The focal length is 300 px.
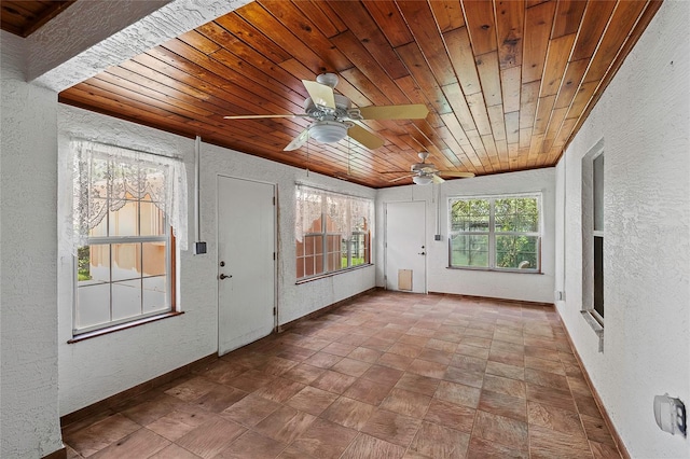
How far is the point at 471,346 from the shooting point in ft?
11.5

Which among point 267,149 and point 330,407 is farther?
point 267,149

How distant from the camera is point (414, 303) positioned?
17.8 ft

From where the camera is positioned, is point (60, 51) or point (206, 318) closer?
point (60, 51)

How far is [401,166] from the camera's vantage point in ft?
14.8

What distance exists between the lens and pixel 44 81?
1.62 meters

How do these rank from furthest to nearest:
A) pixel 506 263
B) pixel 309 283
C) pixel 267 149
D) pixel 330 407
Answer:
pixel 506 263 > pixel 309 283 > pixel 267 149 > pixel 330 407

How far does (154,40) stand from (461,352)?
363cm

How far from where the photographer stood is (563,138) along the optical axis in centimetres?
338

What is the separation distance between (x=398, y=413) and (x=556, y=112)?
2753 millimetres

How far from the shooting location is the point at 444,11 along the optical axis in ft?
4.38

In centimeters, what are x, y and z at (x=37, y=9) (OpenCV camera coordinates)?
(-145, -104, 143)

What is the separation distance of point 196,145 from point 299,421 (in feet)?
8.63

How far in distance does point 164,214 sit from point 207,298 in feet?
3.11

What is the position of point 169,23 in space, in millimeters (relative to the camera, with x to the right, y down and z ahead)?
(-664, -783, 1152)

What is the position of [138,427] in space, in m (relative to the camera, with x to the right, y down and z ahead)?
(-1.45, 1.39, 2.13)

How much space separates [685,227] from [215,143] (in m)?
3.49

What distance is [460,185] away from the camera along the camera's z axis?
5.75m

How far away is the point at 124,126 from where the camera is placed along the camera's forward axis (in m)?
2.46

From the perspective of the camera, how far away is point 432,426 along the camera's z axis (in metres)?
2.13

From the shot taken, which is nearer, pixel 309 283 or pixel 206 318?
pixel 206 318

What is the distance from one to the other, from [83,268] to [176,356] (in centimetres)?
111

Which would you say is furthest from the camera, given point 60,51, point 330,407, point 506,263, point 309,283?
point 506,263
